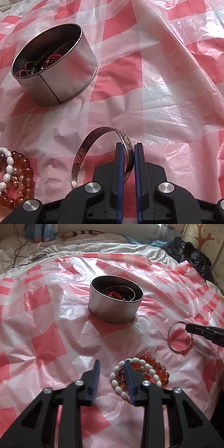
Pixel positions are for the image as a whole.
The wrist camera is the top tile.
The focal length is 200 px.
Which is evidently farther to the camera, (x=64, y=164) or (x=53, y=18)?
(x=53, y=18)

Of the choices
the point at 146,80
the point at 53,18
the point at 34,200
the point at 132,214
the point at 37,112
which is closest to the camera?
the point at 34,200

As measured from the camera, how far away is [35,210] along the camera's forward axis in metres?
0.066

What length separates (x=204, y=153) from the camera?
11.9cm

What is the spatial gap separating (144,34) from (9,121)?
0.201m

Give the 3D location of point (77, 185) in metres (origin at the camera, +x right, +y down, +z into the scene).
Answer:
(-0.029, 0.060, 0.153)

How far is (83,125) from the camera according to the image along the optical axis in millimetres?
185

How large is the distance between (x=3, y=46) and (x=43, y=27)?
3.87 inches

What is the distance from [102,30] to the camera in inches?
10.84

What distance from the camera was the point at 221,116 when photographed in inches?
4.95

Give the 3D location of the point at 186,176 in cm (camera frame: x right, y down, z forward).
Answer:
(4.7, 4.2, 11.6)

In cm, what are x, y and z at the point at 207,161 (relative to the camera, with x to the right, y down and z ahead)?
(6.1, 3.3, 11.5)

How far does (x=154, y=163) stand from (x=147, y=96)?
0.204ft

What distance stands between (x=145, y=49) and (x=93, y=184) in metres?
0.160

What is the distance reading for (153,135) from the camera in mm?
146

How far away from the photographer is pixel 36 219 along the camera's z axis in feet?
0.204

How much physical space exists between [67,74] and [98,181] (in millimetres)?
140

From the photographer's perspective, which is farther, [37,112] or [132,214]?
[37,112]

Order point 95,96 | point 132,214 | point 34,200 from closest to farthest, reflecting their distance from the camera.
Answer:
point 34,200 < point 132,214 < point 95,96

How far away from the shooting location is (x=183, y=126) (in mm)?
141

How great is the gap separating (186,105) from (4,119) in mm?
225

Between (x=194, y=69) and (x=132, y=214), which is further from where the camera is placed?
(x=194, y=69)

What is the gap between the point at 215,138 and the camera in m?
0.121
